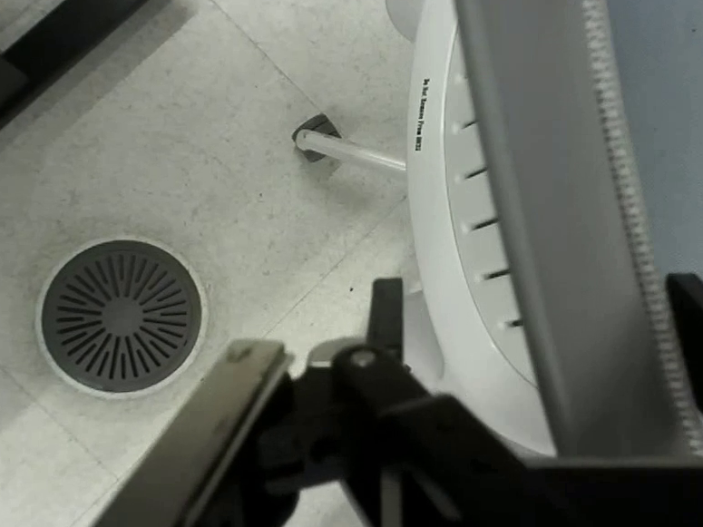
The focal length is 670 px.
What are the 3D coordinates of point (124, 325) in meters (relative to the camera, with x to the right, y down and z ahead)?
(-0.338, 0.092, 1.047)

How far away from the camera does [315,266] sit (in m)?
1.073

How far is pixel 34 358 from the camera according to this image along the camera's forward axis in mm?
1044

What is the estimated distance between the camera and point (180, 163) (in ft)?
3.500

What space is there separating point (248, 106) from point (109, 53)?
22.4 cm

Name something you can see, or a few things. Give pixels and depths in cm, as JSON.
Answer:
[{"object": "black stand", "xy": [5, 109], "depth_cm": 98.5}]

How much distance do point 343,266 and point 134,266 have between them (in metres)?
0.315

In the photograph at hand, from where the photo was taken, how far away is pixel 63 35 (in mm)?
992

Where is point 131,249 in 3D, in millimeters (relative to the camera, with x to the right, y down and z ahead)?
(-332, -22, 1052)

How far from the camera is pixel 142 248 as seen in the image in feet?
3.453

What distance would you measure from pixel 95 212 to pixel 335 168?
369 millimetres

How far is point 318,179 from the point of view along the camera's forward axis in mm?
1078

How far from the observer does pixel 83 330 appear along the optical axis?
1.044m

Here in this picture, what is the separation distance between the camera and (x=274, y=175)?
3.524ft

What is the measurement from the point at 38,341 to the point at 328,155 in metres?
0.511
